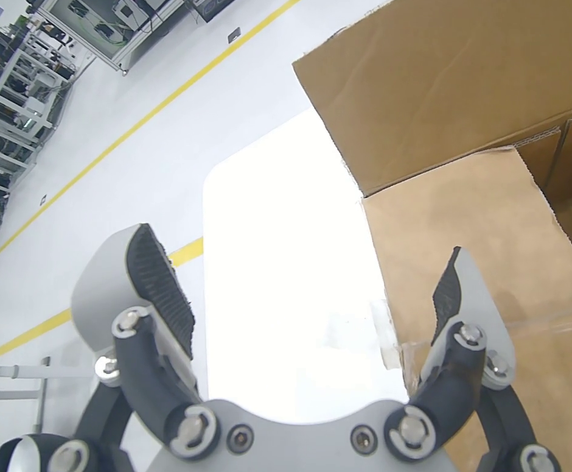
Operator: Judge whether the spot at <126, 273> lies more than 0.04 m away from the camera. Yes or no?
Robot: yes
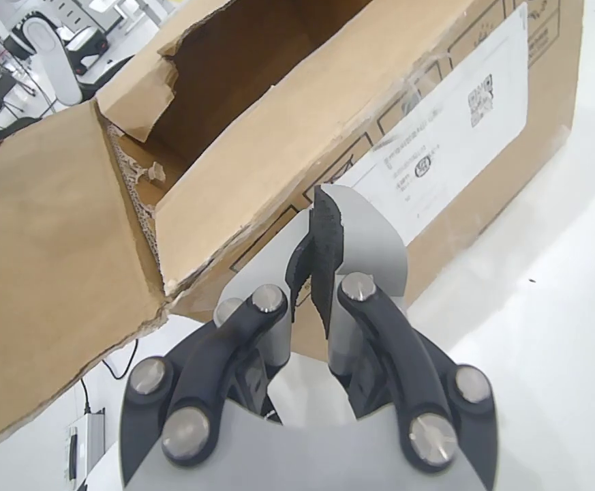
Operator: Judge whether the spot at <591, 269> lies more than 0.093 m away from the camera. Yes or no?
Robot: yes
